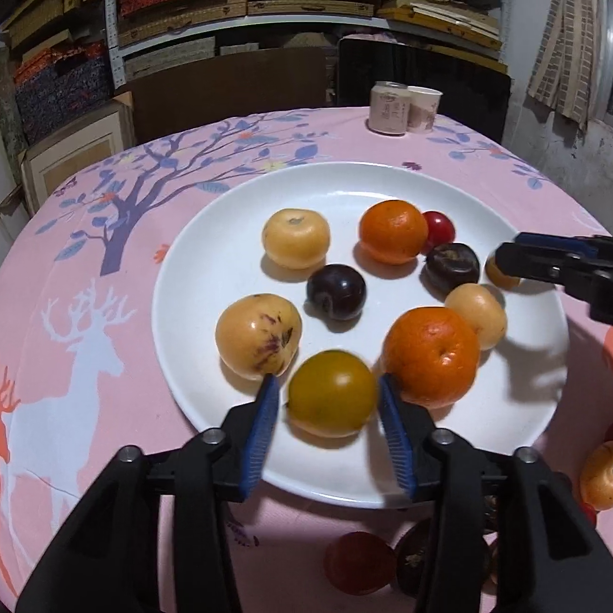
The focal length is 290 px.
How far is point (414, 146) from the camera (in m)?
0.382
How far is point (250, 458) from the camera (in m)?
0.074
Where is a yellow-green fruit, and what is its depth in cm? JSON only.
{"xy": [331, 400], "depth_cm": 10.5}
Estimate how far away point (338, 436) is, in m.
0.113
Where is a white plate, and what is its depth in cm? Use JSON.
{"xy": [219, 226], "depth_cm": 19.3}
